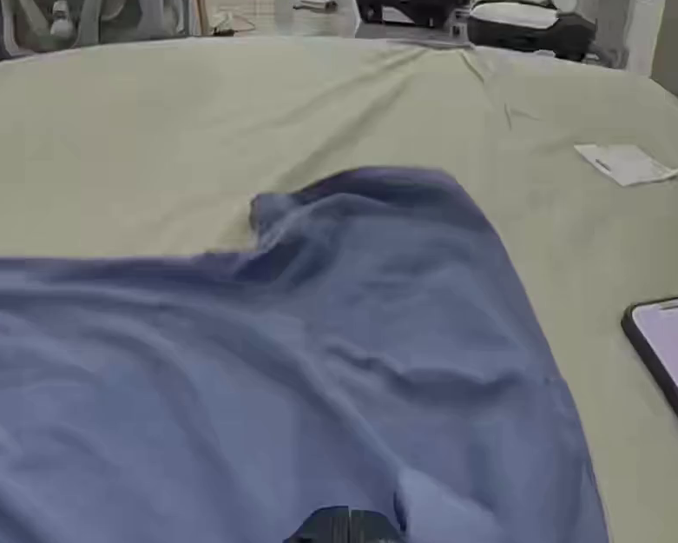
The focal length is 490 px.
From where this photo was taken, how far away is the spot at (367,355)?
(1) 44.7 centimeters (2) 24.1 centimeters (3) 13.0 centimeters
2
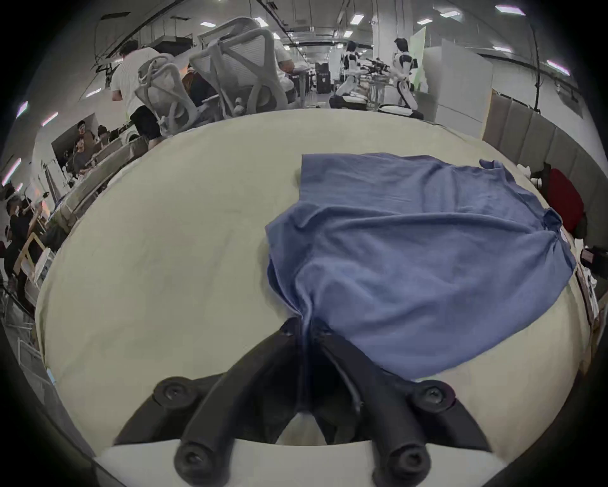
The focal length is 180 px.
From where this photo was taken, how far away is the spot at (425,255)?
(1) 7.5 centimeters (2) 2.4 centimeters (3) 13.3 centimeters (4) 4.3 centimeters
3
